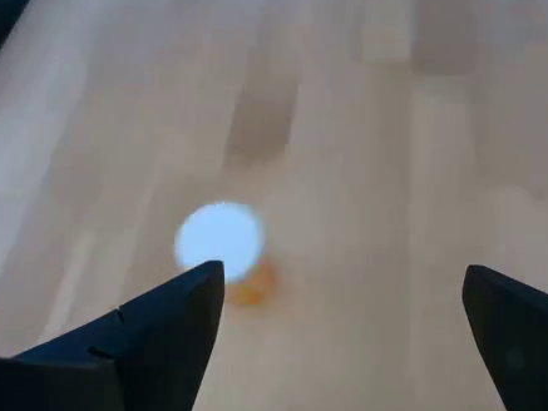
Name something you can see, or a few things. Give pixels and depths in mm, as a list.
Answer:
- orange bottle [252,282]: 235 mm

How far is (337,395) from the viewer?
0.764 feet

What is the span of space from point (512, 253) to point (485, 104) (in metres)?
0.126

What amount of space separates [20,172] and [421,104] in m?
0.326

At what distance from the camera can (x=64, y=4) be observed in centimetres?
43.3

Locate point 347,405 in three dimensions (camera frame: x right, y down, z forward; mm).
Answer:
(43, 116, 230)

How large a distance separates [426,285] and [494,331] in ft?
0.577

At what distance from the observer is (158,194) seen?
0.313m

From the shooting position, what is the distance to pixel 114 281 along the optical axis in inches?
11.27

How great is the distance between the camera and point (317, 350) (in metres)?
0.246

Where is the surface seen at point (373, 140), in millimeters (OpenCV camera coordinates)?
(77, -50, 309)

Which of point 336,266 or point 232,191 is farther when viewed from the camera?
point 232,191

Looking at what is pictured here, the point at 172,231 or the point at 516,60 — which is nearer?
the point at 172,231

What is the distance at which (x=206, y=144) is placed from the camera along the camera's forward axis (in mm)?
328

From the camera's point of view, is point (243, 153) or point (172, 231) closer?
point (172, 231)

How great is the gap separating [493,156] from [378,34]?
0.503 feet

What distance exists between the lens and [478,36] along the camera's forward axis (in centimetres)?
34.3

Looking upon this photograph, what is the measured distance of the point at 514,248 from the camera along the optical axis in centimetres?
25.5
